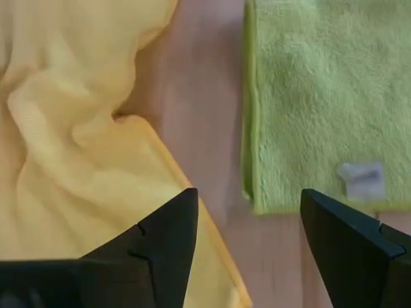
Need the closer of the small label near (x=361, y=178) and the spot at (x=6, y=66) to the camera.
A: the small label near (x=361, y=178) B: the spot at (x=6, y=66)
A
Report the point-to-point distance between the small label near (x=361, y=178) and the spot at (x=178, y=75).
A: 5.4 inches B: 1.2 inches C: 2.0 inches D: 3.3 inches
A
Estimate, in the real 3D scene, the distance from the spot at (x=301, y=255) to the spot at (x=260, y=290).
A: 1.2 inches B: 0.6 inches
A
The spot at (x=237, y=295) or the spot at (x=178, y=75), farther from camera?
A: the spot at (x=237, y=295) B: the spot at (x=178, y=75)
B
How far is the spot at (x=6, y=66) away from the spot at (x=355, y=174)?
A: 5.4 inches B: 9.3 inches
B
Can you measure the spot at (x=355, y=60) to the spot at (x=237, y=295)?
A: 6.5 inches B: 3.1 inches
A
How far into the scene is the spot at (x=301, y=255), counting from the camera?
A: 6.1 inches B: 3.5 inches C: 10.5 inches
A
